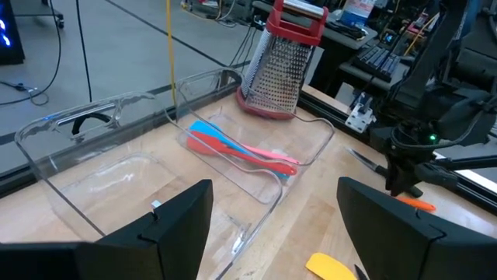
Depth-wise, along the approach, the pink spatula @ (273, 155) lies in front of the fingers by 36.1 centimeters.
